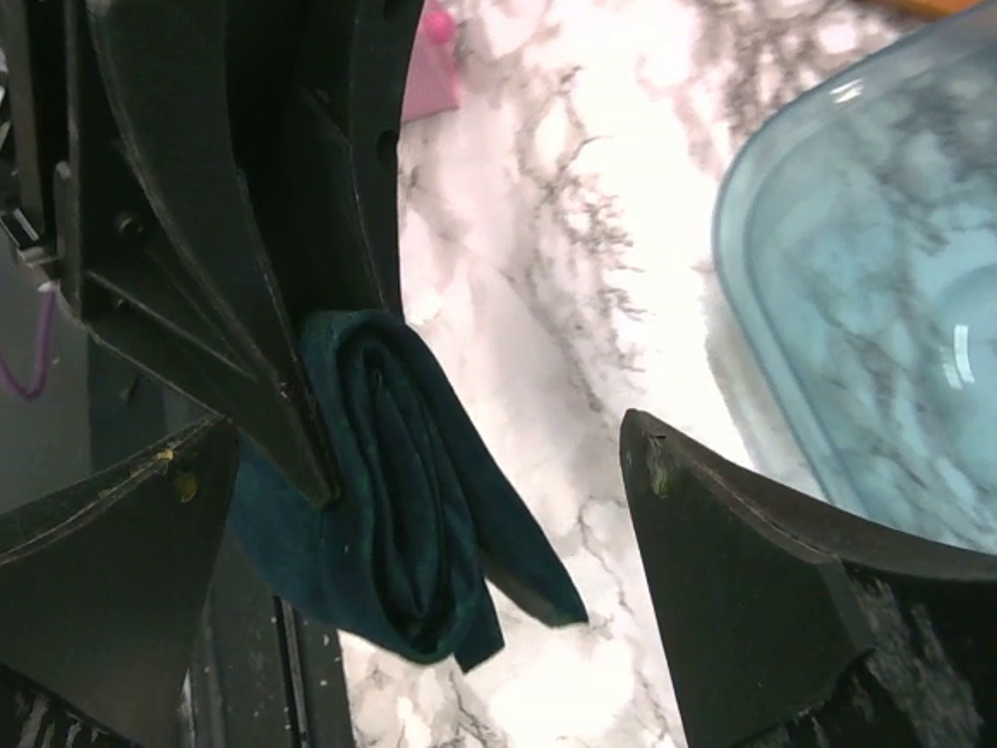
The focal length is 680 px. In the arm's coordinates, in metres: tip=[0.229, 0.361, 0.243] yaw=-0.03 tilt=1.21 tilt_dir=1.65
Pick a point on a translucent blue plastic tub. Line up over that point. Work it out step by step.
Translucent blue plastic tub: at (857, 208)
Going straight down, the gripper lands at: (444, 439)
Gap right in the picture: about 0.164 m
Gap up in the picture: about 0.142 m
Picture right, in the arm's axes = (cos(yaw), sin(yaw)) = (cos(-0.03), sin(-0.03)) = (1.000, -0.030)
Picture up, in the arm's axes = (-sin(yaw), cos(yaw)) = (0.030, 1.000)
Move = gap right * picture right + gap up * picture up = 0.164 * (1.000, -0.030) + 0.142 * (0.030, 1.000) = (0.168, 0.137) m
Goal = tip + move = (0.229, 0.361) + (0.168, 0.137) = (0.397, 0.498) m
Length of the move = sqrt(0.168^2 + 0.137^2) = 0.217 m
Lined up already (within 0.02 m)? 0.217 >= 0.02, so no
